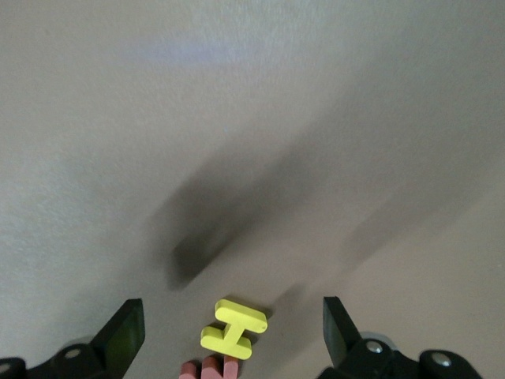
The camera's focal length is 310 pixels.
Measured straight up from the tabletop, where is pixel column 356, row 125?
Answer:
0.0 centimeters.
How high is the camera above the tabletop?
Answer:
15.3 centimeters.
